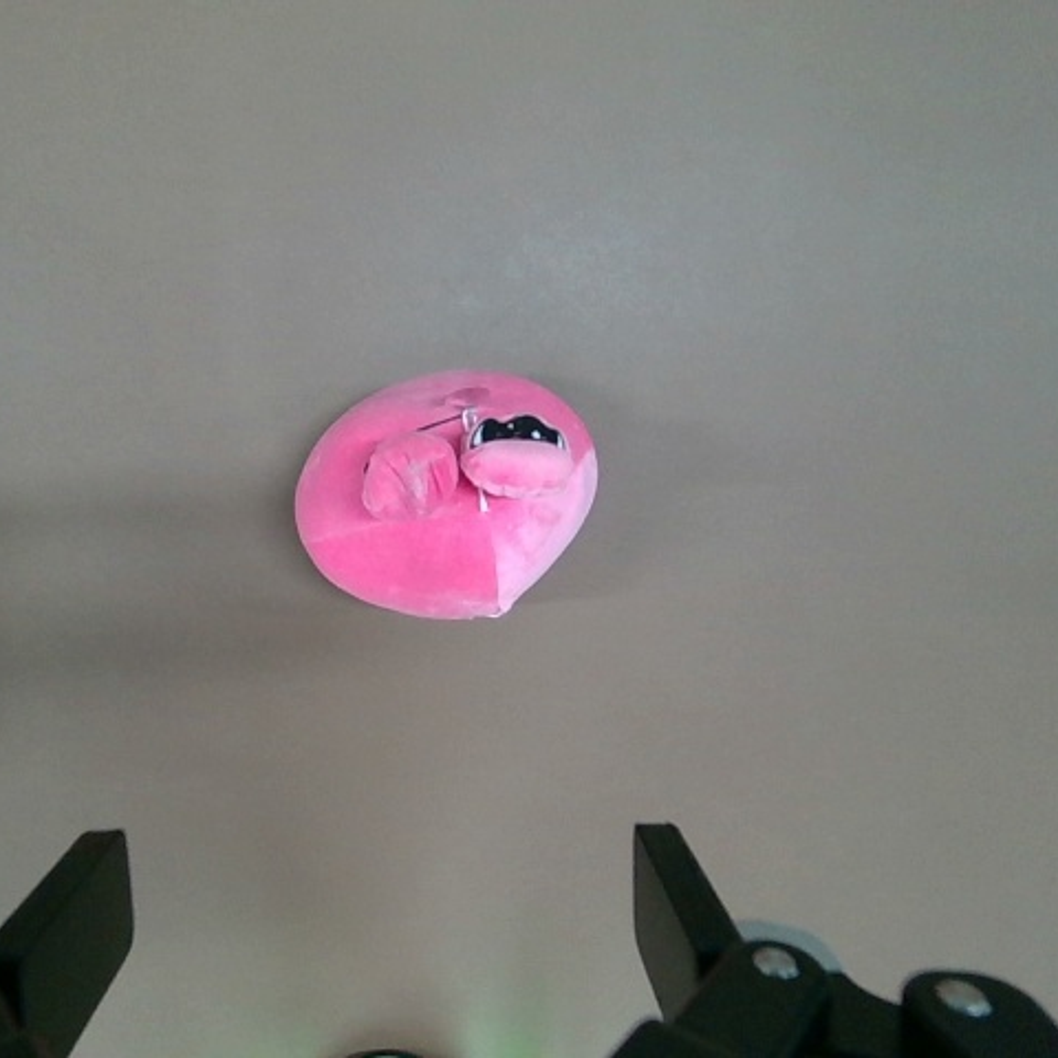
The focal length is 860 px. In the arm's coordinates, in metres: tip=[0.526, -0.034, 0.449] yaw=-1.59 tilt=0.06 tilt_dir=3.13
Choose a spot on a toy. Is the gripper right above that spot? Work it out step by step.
Toy: at (446, 490)
Going straight down, the gripper lands at: (413, 540)
Error right in the picture ≈ 0.017 m
Error up in the picture ≈ 0.029 m
Picture right, in the arm's axes = (cos(yaw), sin(yaw)) = (cos(-1.59), sin(-1.59)) = (-0.019, -1.000)
Picture up, in the arm's axes = (-sin(yaw), cos(yaw)) = (1.000, -0.019)
Move = error right · picture right + error up · picture up = 0.017 · (-0.019, -1.000) + 0.029 · (1.000, -0.019) = (0.029, -0.018) m
Target = tip + move = (0.526, -0.034) + (0.029, -0.018) = (0.555, -0.052) m
Distance to move = √(0.029² + (-0.018)²) = 0.034 m
Lined up (within 0.02 m)? 0.034 ≥ 0.02, so no
